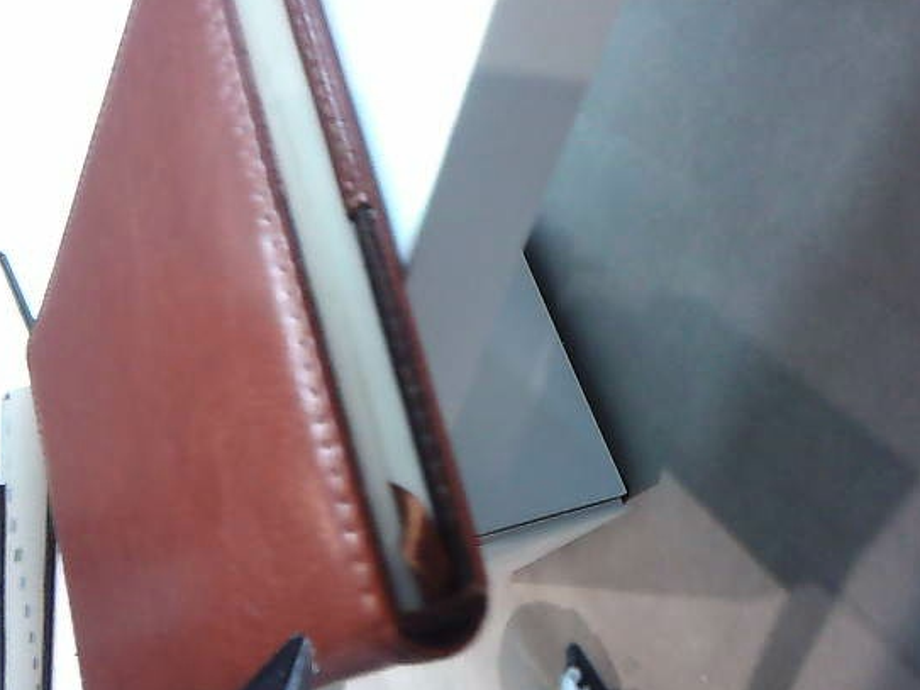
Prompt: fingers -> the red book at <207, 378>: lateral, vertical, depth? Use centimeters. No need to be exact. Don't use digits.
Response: left by five centimetres, up by zero centimetres and forward by five centimetres

